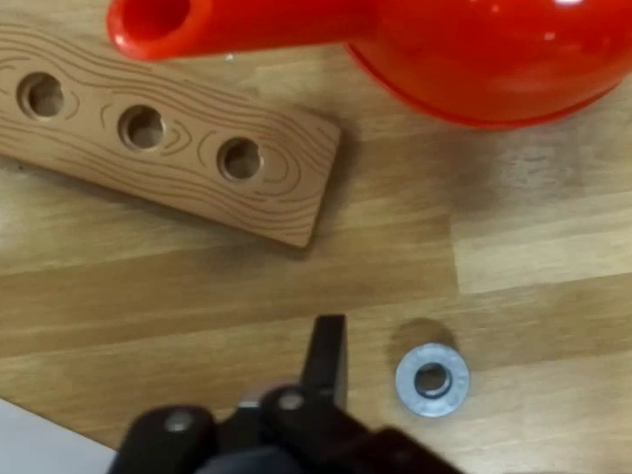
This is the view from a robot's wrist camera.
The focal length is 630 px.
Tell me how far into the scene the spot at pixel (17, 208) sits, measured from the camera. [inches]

It's roughly 8.3 inches from the lens.

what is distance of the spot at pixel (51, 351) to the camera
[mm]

Around 212 millimeters.

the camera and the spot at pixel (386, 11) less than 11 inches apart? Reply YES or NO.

YES

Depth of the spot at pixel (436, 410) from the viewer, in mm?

Looks like 195 millimeters.

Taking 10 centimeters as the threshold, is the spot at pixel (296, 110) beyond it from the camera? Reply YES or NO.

YES

